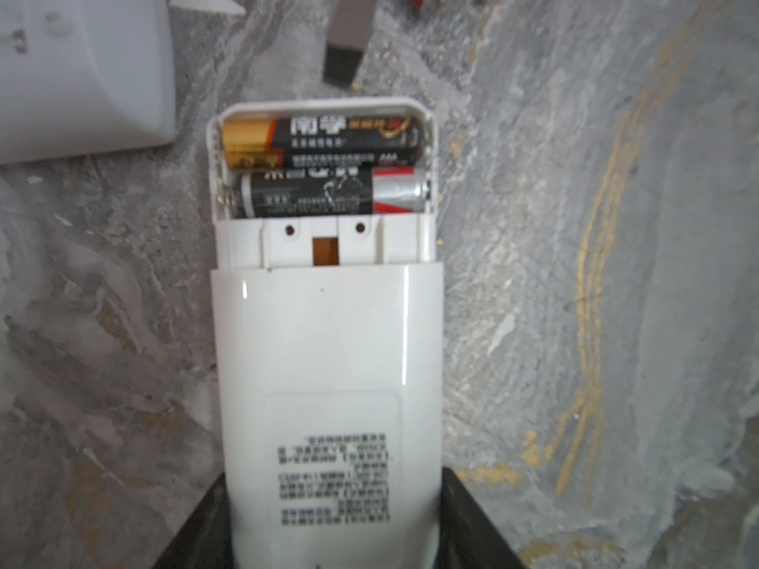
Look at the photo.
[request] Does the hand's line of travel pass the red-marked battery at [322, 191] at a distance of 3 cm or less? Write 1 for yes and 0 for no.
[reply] 0
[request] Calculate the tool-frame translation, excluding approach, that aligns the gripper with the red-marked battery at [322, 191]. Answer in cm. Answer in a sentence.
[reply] You'd move 0.2 cm left and 7.4 cm up.
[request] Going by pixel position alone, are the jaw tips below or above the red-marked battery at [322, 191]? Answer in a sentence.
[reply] The jaw tips appear below the red-marked battery at [322, 191] in the photo.
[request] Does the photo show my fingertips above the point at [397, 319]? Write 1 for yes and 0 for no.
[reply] 0.
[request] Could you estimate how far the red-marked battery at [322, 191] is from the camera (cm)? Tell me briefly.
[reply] About 7.3 cm.
